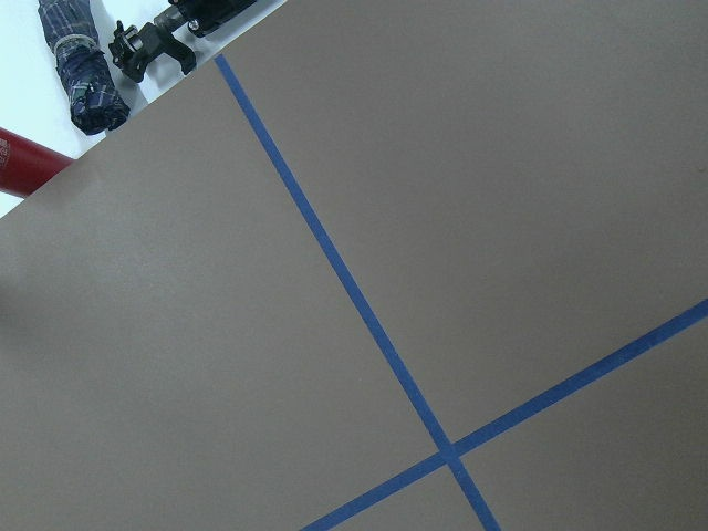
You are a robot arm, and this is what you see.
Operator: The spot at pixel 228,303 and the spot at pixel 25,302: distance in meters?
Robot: About 0.216 m
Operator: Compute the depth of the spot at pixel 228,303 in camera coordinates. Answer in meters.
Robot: About 0.439 m
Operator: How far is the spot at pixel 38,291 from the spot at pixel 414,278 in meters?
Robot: About 0.362 m
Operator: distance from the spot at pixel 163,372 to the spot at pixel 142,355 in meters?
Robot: About 0.026 m
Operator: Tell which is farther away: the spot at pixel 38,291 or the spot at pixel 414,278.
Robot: The spot at pixel 38,291
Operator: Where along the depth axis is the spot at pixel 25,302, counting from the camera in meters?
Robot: About 0.494 m
